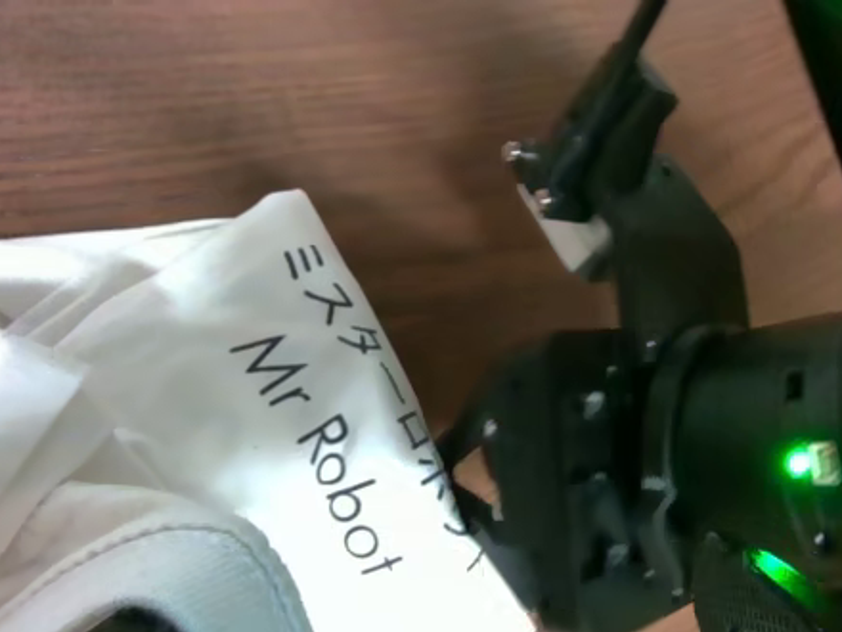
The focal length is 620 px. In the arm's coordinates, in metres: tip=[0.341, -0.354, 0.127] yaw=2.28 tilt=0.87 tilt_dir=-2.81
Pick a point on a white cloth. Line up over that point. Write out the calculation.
White cloth: pixel (138, 383)
Going straight down, the gripper lands at: (348, 562)
Offset right in the picture ≈ -0.062 m
Offset up in the picture ≈ 0.046 m
Picture right, in the arm's axes = (cos(yaw), sin(yaw)) = (cos(2.28), sin(2.28)) = (-0.651, 0.759)
Picture up, in the arm's axes = (-sin(yaw), cos(yaw)) = (-0.759, -0.651)
Move = offset right × picture right + offset up × picture up = -0.062 × (-0.651, 0.759) + 0.046 × (-0.759, -0.651) = (0.005, -0.077) m
New position = tip + move = (0.341, -0.354) + (0.005, -0.077) = (0.346, -0.431) m
Distance to move = √(0.005² + (-0.077)²) = 0.077 m
Lined up before moving (within 0.02 m)? 0.077 ≥ 0.02, so no
